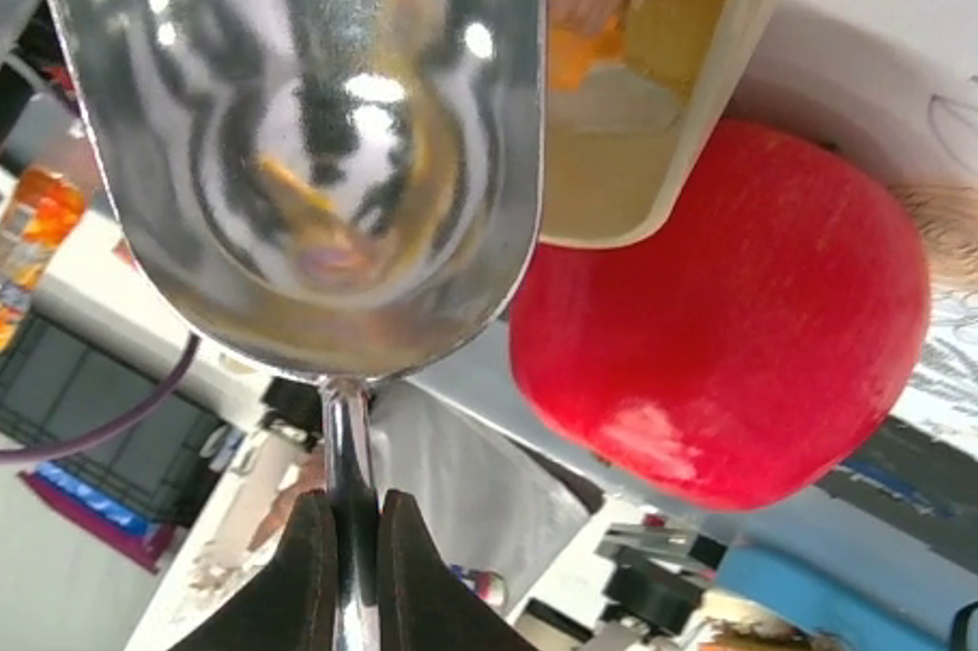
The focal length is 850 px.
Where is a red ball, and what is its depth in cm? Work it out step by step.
Location: (716, 329)
Opposite edges: (639, 476), (811, 144)
Span in the image = √((811 - 639)² + (476 - 144)²) = 374 px
True span ≈ 6.6 cm
Depth = focal length · true span / span in the image = 850 · 6.6 / 374 = 15.0 cm
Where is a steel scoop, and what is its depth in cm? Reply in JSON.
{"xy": [310, 91], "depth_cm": 10.5}
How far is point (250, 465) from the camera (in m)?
1.135
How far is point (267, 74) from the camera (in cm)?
10.3
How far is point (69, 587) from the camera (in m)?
2.546
